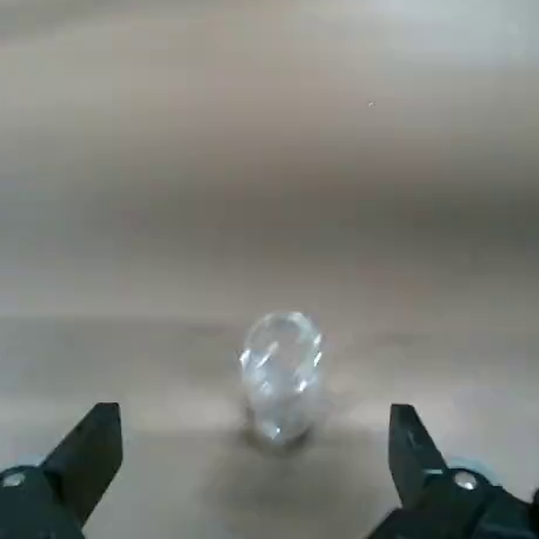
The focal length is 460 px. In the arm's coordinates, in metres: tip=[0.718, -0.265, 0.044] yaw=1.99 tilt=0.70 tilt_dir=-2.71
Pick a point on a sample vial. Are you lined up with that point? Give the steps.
Sample vial: pixel (281, 377)
Where the gripper would land if lowered vertically: (266, 437)
Gap right in the picture ≈ 0.006 m
Gap up in the picture ≈ 0.026 m
Picture right, in the arm's axes = (cos(yaw), sin(yaw)) = (cos(1.99), sin(1.99)) = (-0.407, 0.913)
Picture up, in the arm's axes = (-sin(yaw), cos(yaw)) = (-0.913, -0.407)
Move = gap right · picture right + gap up · picture up = 0.006 · (-0.407, 0.913) + 0.026 · (-0.913, -0.407) = (-0.026, -0.005) m
Goal = tip + move = (0.718, -0.265) + (-0.026, -0.005) = (0.692, -0.270) m
Length of the move = √((-0.026)² + (-0.005)²) = 0.026 m
Lined up (within 0.02 m)? 0.026 ≥ 0.02, so no
